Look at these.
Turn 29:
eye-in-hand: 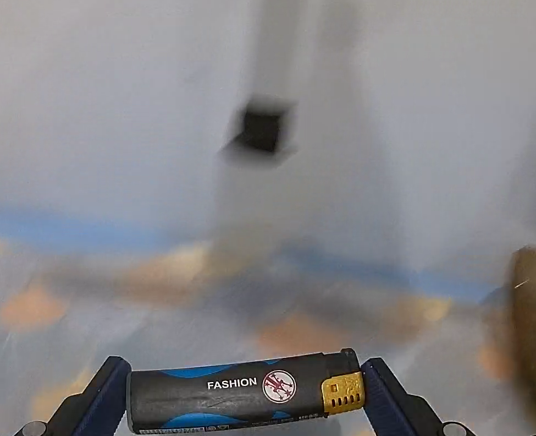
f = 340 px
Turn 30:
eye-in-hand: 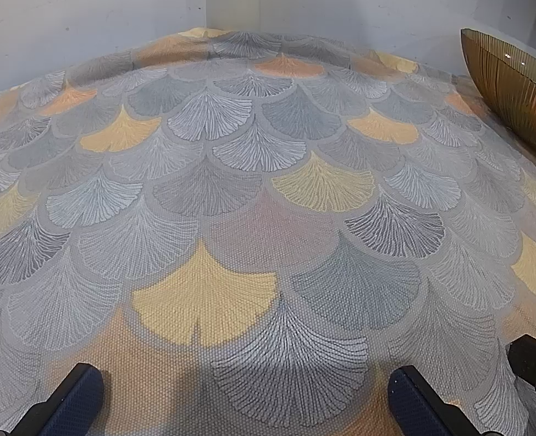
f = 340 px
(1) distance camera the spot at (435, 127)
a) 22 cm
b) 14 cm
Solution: a) 22 cm
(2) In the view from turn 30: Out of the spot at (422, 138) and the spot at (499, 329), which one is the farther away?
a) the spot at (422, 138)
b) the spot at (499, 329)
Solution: a) the spot at (422, 138)
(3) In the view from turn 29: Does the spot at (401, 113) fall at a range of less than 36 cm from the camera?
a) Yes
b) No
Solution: a) Yes
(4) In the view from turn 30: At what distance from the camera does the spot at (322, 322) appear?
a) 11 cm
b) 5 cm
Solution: a) 11 cm
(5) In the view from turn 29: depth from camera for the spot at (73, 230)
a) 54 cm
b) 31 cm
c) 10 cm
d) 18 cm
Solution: b) 31 cm
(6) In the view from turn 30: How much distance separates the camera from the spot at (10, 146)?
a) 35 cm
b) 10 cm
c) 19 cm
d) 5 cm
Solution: c) 19 cm
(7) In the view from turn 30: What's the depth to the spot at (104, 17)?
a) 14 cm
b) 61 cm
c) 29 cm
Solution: c) 29 cm
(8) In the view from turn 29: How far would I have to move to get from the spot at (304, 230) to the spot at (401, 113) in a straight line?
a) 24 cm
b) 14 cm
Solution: b) 14 cm
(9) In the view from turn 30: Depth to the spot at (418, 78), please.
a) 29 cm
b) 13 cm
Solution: a) 29 cm
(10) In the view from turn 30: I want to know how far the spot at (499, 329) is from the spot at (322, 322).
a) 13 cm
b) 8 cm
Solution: b) 8 cm
